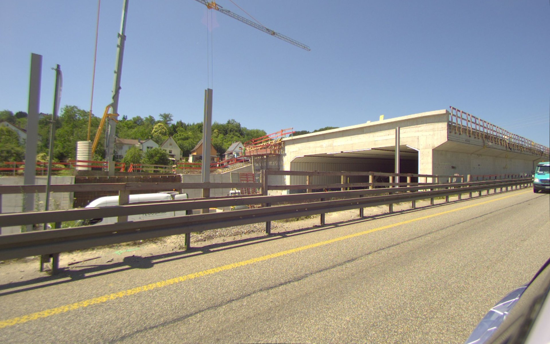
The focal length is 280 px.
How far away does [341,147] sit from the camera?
3022 cm

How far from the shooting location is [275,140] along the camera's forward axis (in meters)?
37.9

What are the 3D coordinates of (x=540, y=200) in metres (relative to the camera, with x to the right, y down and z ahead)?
(13.99, 1.58, 14.76)

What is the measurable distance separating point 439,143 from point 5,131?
261 ft

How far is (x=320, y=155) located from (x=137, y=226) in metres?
24.9

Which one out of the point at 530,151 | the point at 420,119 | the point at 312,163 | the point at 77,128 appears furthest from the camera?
the point at 77,128

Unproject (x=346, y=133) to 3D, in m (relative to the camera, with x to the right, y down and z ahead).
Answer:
(7.89, -3.59, 29.78)

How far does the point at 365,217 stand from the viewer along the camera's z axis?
9031mm

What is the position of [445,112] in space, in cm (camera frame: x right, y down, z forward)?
(1374, -430, 2249)

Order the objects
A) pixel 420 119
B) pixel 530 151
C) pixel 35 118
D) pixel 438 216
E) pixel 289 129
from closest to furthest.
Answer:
pixel 35 118 → pixel 438 216 → pixel 420 119 → pixel 289 129 → pixel 530 151

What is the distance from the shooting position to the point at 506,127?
33.9m

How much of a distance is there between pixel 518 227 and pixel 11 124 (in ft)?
335

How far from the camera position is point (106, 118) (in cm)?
3656

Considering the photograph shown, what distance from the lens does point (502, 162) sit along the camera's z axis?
37541 millimetres

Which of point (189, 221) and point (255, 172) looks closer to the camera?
point (189, 221)

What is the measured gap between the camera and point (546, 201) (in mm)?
14363

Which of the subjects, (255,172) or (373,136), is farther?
(255,172)

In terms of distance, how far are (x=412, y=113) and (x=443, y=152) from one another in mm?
4161

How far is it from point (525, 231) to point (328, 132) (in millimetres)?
25023

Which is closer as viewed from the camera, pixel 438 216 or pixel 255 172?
pixel 438 216

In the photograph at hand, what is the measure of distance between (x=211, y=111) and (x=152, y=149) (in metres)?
67.7

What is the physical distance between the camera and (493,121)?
99.4ft

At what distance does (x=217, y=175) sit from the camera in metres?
34.4
